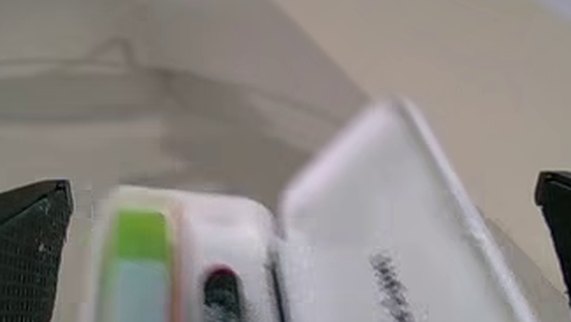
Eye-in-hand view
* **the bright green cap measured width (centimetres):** 2.5
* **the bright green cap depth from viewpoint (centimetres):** 30.7
